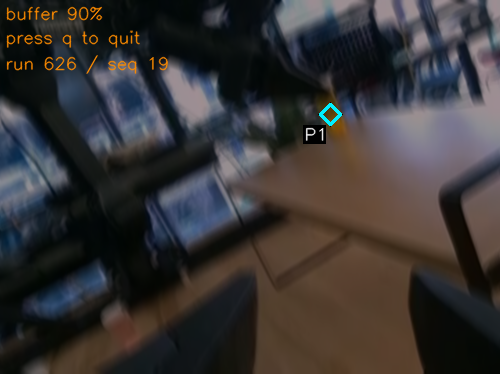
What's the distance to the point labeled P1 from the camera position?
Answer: 51.8 cm
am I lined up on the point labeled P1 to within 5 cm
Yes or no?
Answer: yes
